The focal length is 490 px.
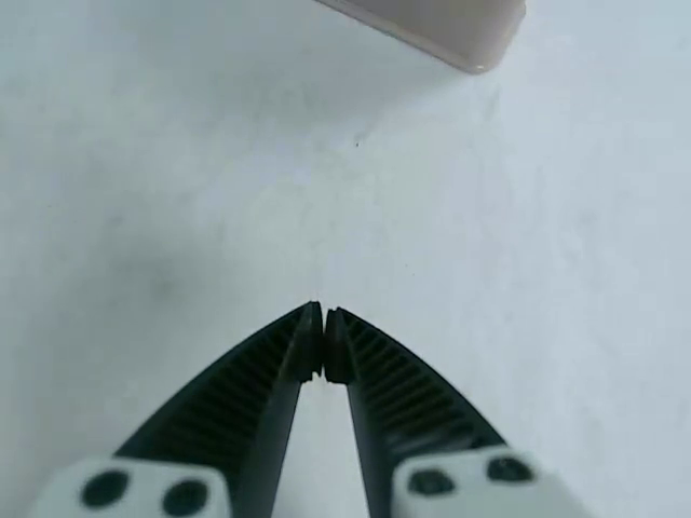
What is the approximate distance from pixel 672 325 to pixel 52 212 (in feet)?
1.15

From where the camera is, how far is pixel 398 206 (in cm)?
28.6

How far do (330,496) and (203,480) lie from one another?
18.4 cm

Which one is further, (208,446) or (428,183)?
(428,183)

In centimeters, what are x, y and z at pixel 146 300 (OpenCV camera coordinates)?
(-10.5, 2.6, 26.8)

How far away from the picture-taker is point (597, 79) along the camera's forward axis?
0.31 meters

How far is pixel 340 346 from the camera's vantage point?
0.12 metres

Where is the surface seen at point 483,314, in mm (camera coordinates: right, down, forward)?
(78, 34, 267)

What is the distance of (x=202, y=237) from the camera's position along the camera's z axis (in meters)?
0.28

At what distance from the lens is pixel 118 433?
0.808 feet

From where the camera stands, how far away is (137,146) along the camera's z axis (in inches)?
11.71

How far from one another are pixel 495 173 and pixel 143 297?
0.21 m

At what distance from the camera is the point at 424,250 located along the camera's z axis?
27.7 centimetres

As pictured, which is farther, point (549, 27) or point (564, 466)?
point (549, 27)

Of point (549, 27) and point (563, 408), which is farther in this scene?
point (549, 27)

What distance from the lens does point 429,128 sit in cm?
30.1

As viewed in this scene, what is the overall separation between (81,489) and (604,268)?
0.905ft

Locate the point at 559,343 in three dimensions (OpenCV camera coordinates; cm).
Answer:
(11.7, 4.9, 26.2)

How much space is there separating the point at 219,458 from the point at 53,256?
9.44 inches

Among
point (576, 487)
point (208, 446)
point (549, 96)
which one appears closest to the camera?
point (208, 446)

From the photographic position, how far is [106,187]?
0.29 m

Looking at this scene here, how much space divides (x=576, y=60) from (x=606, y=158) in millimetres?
70

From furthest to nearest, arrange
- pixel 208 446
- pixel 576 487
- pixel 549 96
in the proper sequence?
pixel 549 96 > pixel 576 487 > pixel 208 446
